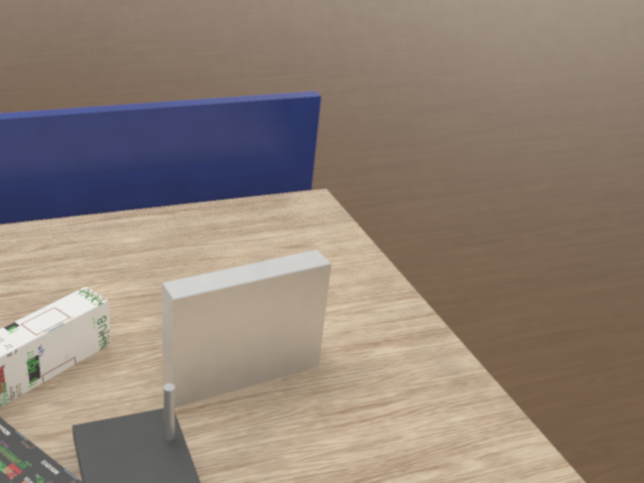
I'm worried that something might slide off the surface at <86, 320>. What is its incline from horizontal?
90 degrees

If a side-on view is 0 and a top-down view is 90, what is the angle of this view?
30 degrees

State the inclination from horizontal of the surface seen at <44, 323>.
0 degrees

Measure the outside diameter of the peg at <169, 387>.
9 mm

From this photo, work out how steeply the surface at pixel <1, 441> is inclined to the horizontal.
0 degrees

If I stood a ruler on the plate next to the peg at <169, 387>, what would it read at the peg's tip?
54 mm

